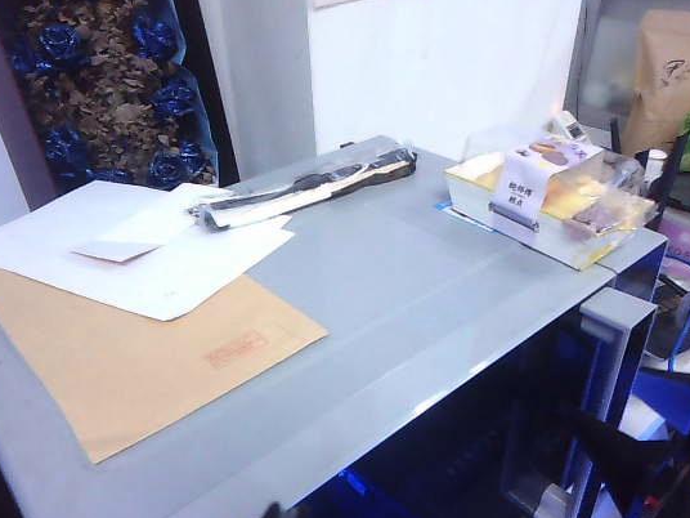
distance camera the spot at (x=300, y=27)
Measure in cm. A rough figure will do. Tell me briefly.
From where the picture was taken, the spot at (x=300, y=27) is about 70 cm away.
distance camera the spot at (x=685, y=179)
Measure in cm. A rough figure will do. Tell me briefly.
From where the picture was taken, the spot at (x=685, y=179) is about 92 cm away.
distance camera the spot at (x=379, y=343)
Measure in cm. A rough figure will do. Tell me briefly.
From where the picture was taken, the spot at (x=379, y=343) is about 34 cm away.
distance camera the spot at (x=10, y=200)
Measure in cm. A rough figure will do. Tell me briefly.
From where the picture was taken, the spot at (x=10, y=200) is about 71 cm away.
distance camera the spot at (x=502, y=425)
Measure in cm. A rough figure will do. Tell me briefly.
From where the picture was taken, the spot at (x=502, y=425) is about 49 cm away.
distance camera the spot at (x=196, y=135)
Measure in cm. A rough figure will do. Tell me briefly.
From where the picture was taken, the spot at (x=196, y=135) is about 69 cm away.
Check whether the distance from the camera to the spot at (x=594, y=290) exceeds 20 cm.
Yes.
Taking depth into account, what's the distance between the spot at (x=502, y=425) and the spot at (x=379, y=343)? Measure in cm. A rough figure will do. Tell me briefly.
Straight-line distance, the spot at (x=502, y=425) to the spot at (x=379, y=343): 21 cm.
